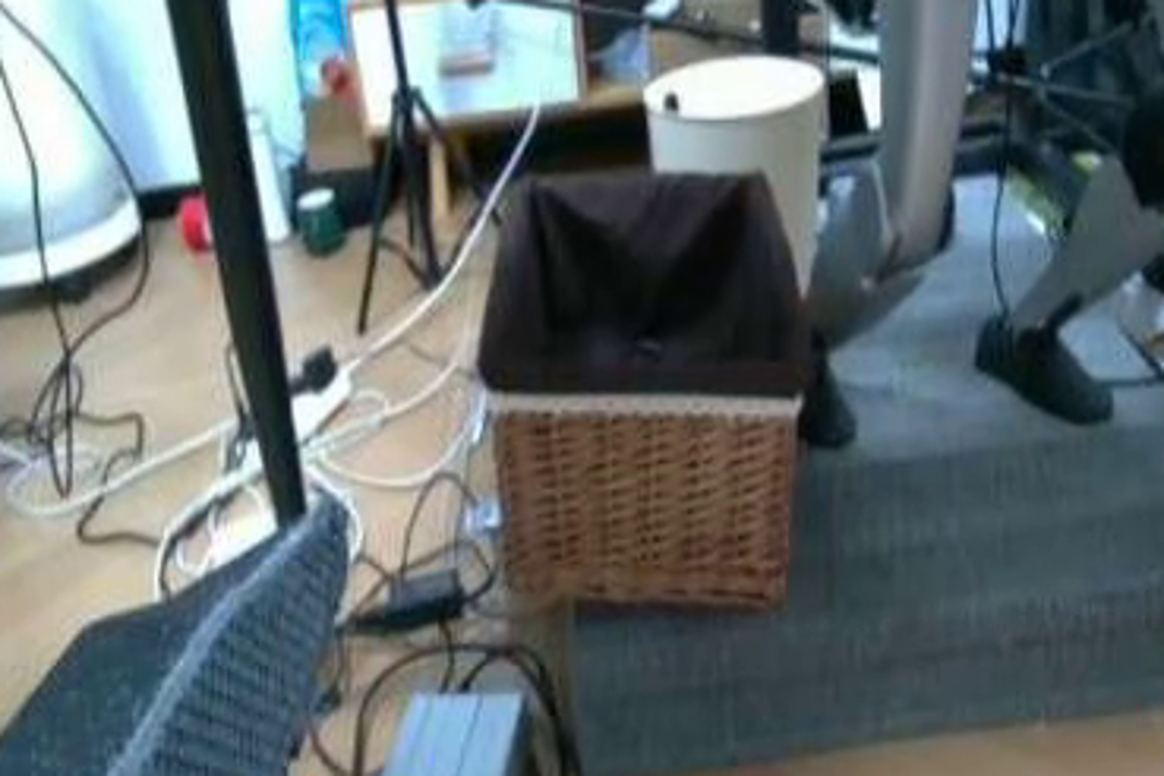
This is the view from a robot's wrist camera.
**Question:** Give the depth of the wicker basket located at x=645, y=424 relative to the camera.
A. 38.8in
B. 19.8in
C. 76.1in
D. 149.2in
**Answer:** A.

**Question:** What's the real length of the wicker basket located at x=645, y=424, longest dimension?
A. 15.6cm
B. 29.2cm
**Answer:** B.

